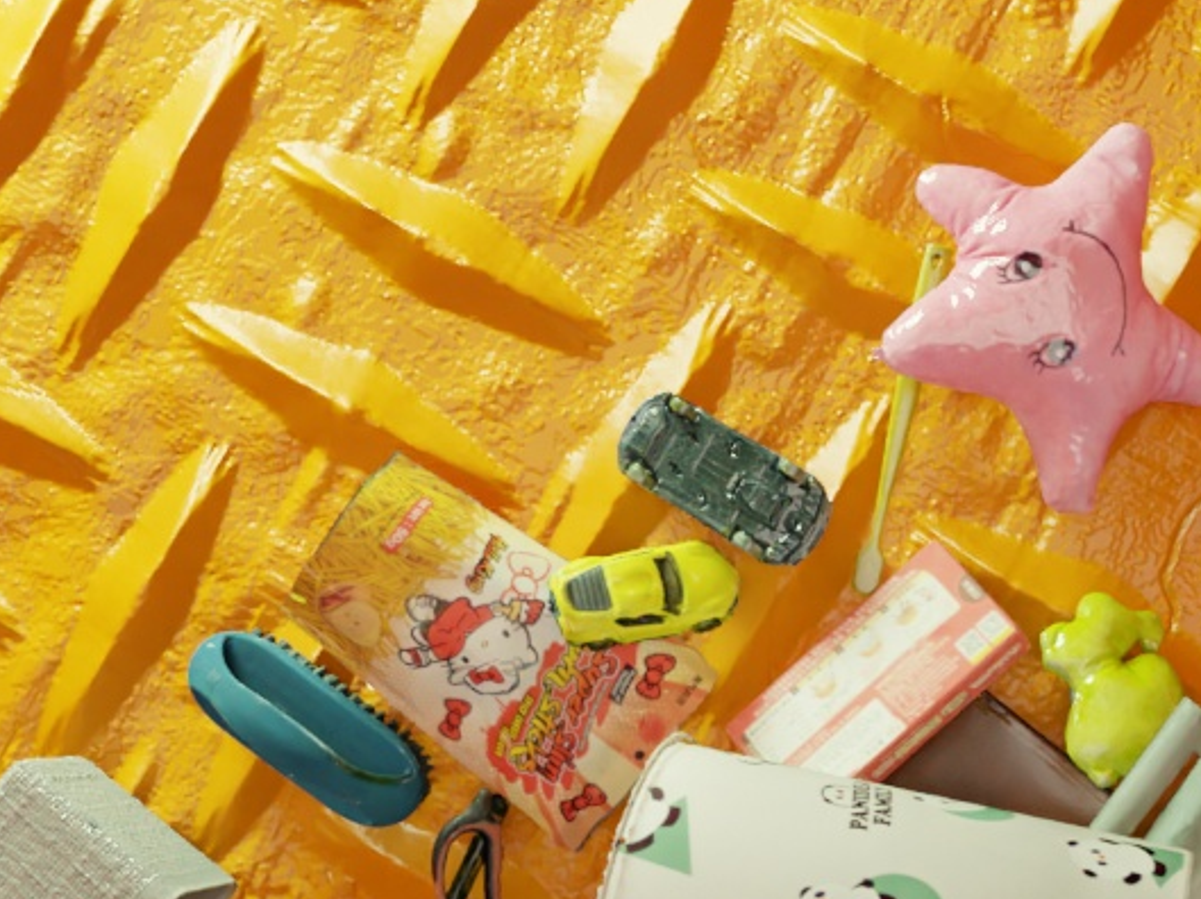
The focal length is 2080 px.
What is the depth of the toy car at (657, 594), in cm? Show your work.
Edges: (553, 608), (739, 579)
Real span parallel to the image plane ~ 9.8 cm
Span in pixels = sqrt((739 - 553)**2 + (608 - 579)**2) = 188 px
Distance = focal length * real span / span in pixels = 2080 * 9.8 / 188 = 108.4 cm
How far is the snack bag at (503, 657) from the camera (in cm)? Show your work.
Edges: (336, 520), (643, 764)
Real span parallel to the image plane ~ 20.8 cm
Span in pixels = sqrt((643 - 336)**2 + (764 - 520)**2) = 392 px
Distance = focal length * real span / span in pixels = 2080 * 20.8 / 392 = 110.4 cm
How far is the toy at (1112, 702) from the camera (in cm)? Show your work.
Edges: (1083, 595), (1128, 774)
Real span parallel to the image plane ~ 9.6 cm
Span in pixels = sqrt((1128 - 1083)**2 + (774 - 595)**2) = 185 px
Distance = focal length * real span / span in pixels = 2080 * 9.6 / 185 = 107.9 cm
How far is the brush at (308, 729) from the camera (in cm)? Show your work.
Edges: (200, 645), (417, 808)
Real span parallel to the image plane ~ 14.3 cm
Span in pixels = sqrt((417 - 200)**2 + (808 - 645)**2) = 271 px
Distance = focal length * real span / span in pixels = 2080 * 14.3 / 271 = 109.8 cm
